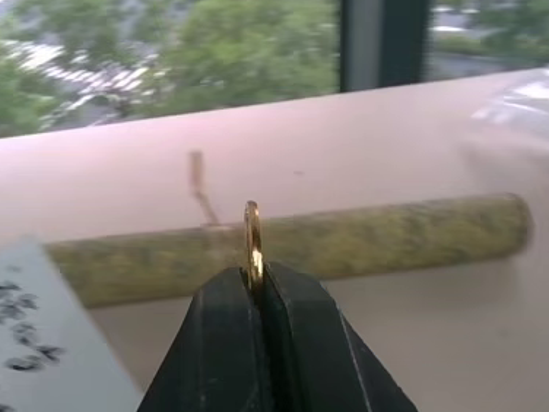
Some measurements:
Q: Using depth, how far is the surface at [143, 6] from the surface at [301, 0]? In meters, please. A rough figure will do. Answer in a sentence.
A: distance from the surface at [143, 6] to the surface at [301, 0] is roughly 0.27 metres
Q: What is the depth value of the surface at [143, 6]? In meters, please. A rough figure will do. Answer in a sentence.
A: Along the camera's viewing axis, the surface at [143, 6] is 0.99 metres out.
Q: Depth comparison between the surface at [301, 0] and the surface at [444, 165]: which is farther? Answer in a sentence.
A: Seen from the camera, of the surface at [301, 0] and the surface at [444, 165] the further one is the surface at [301, 0].
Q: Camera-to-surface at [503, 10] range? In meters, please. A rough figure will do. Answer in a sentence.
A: The depth of the surface at [503, 10] is 1.11 metres.
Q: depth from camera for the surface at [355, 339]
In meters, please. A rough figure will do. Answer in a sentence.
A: The camera is separated from the surface at [355, 339] by 0.07 metres.
